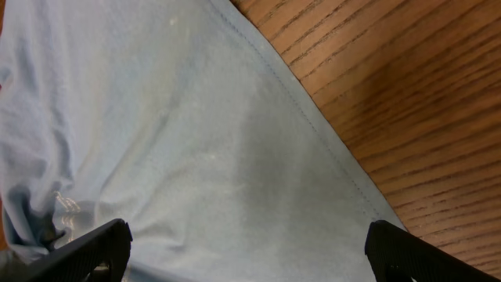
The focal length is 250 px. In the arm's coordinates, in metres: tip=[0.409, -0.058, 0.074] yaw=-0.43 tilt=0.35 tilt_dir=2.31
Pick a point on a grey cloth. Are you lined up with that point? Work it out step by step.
Grey cloth: at (167, 133)
Spot straight below the gripper: (288, 159)
Offset right in the picture ≈ -0.094 m
Offset up in the picture ≈ 0.009 m
Picture right, in the arm's axes = (cos(yaw), sin(yaw)) = (cos(-0.43), sin(-0.43)) = (0.909, -0.417)
Picture up, in the arm's axes = (-sin(yaw), cos(yaw)) = (0.417, 0.909)
Move = offset right × picture right + offset up × picture up = -0.094 × (0.909, -0.417) + 0.009 × (0.417, 0.909) = (-0.082, 0.047) m
New position = tip + move = (0.409, -0.058) + (-0.082, 0.047) = (0.327, -0.011) m
Distance to move = √((-0.082)² + 0.047²) = 0.095 m
Lined up (within 0.02 m)? 0.095 ≥ 0.02, so no
